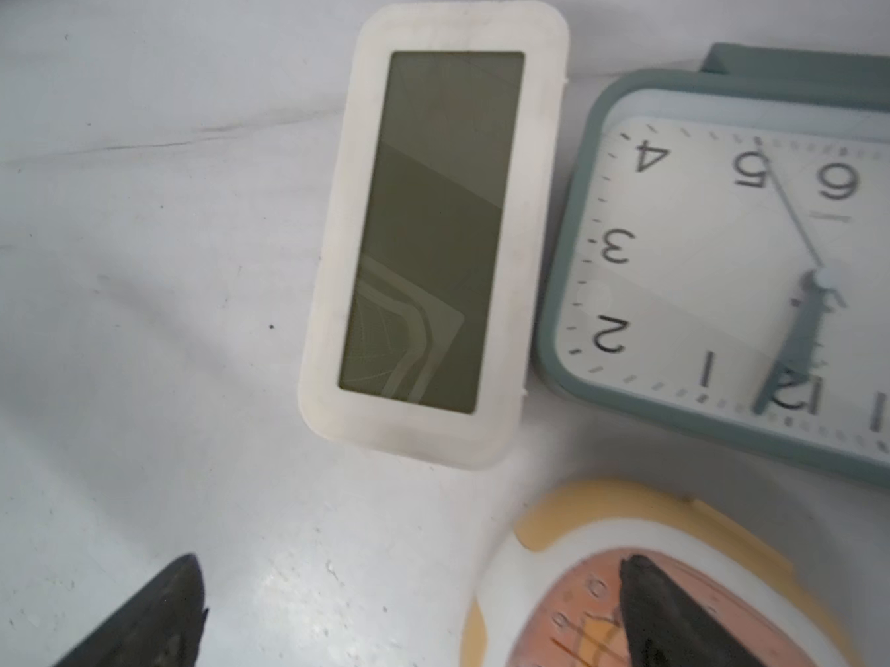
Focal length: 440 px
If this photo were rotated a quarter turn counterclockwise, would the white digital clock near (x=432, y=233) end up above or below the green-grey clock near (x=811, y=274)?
Below.

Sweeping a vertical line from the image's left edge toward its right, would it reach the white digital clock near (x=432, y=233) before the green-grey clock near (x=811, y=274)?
Yes.

